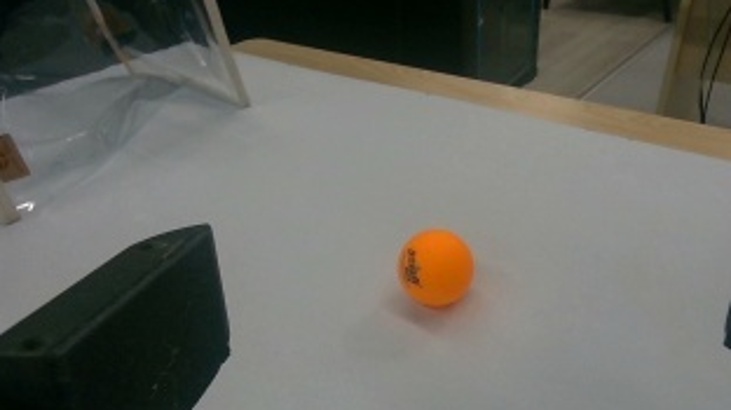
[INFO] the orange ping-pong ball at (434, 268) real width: 3.8 centimeters
